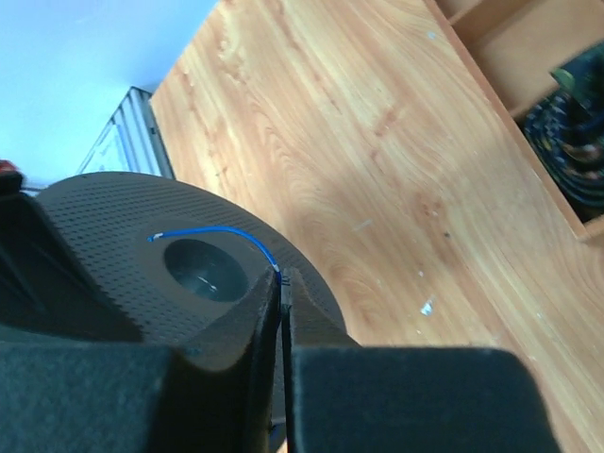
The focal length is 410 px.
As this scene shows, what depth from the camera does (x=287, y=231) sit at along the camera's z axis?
436mm

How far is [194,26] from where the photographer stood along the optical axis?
611mm

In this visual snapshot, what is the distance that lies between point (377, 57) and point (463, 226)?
181mm

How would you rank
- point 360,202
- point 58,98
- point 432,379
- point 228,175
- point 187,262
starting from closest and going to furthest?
1. point 432,379
2. point 187,262
3. point 360,202
4. point 228,175
5. point 58,98

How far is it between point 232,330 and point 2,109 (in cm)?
71.9

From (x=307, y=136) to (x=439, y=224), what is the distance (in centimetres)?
17.1

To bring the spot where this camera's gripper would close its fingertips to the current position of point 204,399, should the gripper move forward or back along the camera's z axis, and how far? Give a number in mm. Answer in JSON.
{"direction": "back", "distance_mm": 103}

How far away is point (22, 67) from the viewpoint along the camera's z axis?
1.878 ft

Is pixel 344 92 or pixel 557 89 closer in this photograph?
pixel 557 89

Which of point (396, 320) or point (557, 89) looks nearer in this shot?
point (557, 89)

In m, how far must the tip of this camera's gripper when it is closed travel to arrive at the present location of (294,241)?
0.278

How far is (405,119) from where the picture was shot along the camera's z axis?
14.11 inches

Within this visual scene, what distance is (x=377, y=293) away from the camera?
36.3cm

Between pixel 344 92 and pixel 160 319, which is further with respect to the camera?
pixel 344 92

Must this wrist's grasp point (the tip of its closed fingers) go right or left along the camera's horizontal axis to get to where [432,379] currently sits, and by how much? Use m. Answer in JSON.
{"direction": "right", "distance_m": 0.017}

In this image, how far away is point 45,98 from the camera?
62.7 centimetres

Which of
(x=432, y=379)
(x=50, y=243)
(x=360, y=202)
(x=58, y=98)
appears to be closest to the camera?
(x=432, y=379)

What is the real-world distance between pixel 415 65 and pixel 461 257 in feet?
0.564

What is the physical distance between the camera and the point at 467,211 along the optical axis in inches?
12.56

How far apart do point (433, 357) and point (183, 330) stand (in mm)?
172

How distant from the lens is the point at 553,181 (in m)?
0.243

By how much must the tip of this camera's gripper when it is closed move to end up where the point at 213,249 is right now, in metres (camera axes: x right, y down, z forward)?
(-0.046, -0.005, 0.096)

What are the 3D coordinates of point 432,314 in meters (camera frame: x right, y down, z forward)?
(0.106, 0.072, 0.330)

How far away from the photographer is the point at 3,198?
0.159 metres

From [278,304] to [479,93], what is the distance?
0.286 m

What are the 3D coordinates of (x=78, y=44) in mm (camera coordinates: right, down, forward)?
(-322, -262, 576)

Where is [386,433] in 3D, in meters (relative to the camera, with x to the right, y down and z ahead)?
(0.006, 0.015, 0.030)
